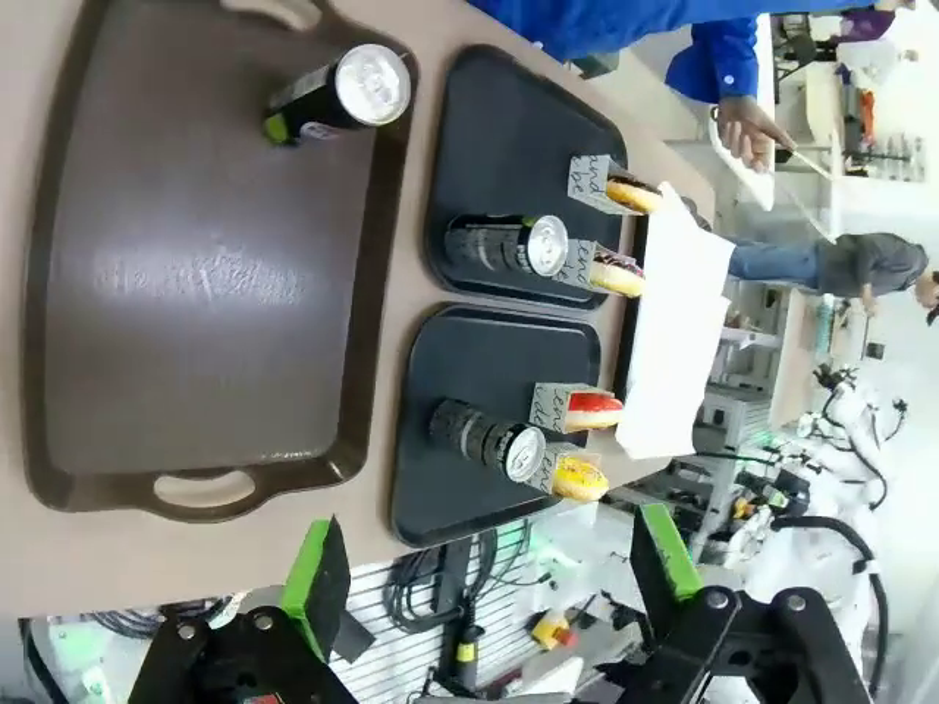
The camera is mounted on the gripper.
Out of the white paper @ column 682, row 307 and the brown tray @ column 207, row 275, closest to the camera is the brown tray.
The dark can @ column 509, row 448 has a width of 4.2 centimetres.
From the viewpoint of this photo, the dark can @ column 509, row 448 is 45.6 centimetres away.
